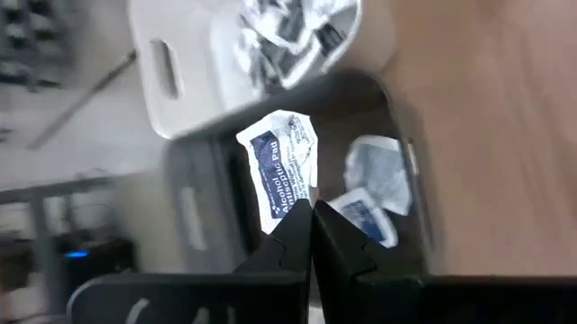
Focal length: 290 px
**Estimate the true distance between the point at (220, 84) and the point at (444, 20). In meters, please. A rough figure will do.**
0.2m

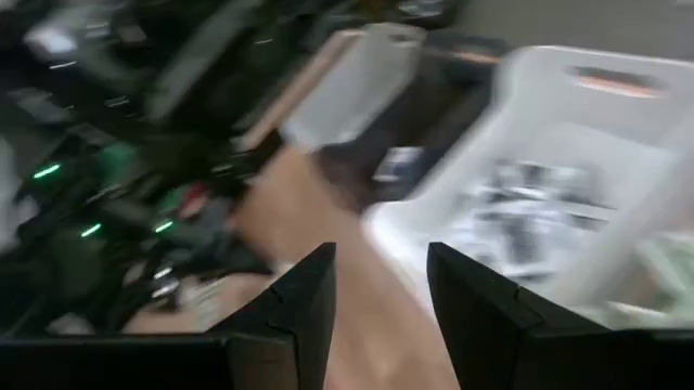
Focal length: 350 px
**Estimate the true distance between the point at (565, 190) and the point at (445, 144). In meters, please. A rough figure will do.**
0.1m

